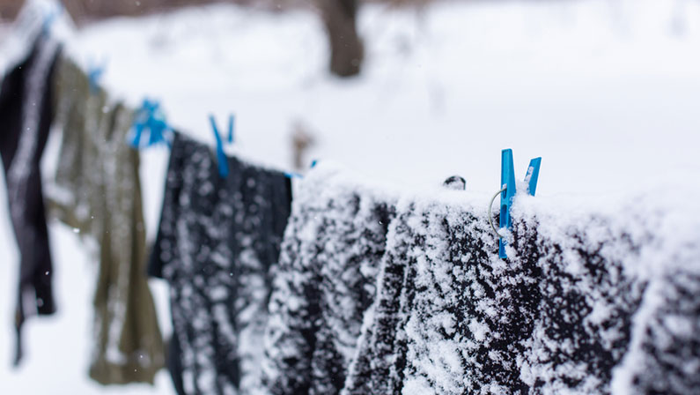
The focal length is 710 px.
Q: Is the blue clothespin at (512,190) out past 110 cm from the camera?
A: No.
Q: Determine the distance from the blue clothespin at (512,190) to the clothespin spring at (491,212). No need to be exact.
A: Somewhere around 2 cm.
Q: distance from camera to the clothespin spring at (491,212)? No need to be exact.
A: 49 cm.
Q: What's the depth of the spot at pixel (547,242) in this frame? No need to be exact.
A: 45 cm from the camera.
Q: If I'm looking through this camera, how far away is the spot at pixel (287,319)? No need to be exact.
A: The camera is 71 cm from the spot at pixel (287,319).
